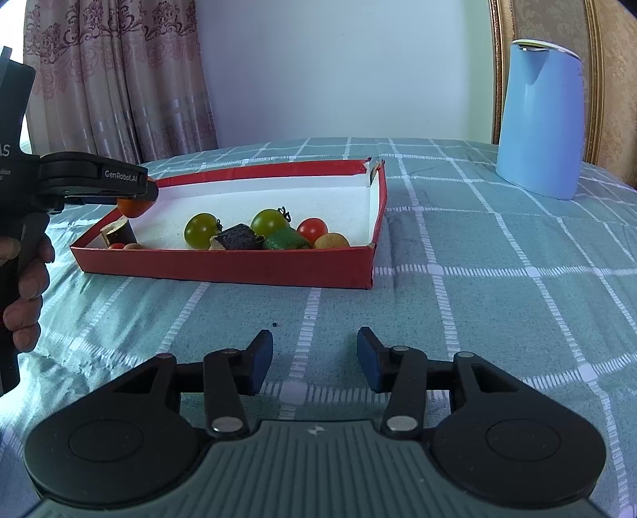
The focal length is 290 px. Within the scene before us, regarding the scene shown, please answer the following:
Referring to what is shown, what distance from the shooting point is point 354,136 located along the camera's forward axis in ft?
3.540

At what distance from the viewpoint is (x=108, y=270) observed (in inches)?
9.84

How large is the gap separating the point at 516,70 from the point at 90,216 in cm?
72.8

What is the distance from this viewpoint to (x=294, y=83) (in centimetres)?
104.1

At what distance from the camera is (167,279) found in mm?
239

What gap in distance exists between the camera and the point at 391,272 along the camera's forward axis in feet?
0.724

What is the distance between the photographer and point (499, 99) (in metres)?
0.691

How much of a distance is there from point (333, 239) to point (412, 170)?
264 millimetres

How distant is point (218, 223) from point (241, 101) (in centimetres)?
116.8

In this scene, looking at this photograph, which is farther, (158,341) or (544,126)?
(544,126)

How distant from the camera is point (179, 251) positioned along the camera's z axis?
0.688 ft

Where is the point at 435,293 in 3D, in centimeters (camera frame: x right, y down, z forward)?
(8.4, 2.0, 19.5)

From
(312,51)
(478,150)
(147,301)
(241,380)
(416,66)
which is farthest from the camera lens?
(312,51)

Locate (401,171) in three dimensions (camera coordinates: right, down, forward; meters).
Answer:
(0.125, -0.135, 0.404)

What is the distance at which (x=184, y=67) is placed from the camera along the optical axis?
1.060 m

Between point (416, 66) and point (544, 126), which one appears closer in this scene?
point (544, 126)

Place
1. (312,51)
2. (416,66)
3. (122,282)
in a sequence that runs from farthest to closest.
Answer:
(312,51) > (416,66) > (122,282)

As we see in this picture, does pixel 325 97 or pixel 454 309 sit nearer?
pixel 454 309

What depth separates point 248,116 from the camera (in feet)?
3.938

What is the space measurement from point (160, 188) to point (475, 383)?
452 mm

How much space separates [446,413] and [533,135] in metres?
0.403

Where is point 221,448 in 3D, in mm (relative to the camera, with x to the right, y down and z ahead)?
(-18, 36, 48)

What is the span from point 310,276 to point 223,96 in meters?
1.323
